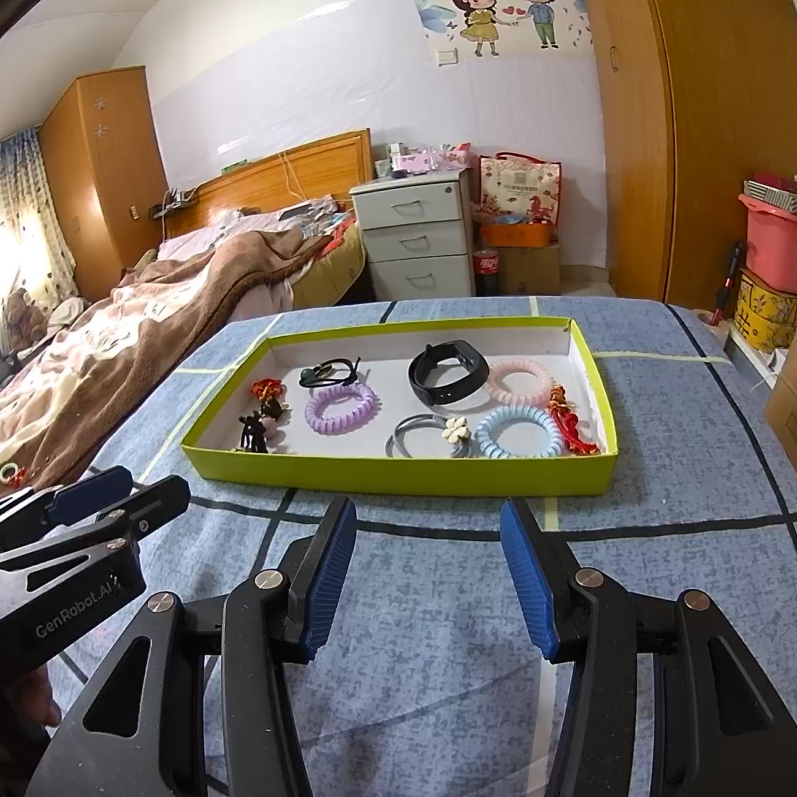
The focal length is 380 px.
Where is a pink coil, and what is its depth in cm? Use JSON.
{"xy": [518, 363], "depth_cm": 28.2}
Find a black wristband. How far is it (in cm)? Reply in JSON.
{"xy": [460, 350], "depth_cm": 27.9}
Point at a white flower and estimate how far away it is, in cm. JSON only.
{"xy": [457, 427], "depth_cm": 22.5}
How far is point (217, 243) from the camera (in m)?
1.414
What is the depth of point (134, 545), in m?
0.101
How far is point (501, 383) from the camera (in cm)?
27.5
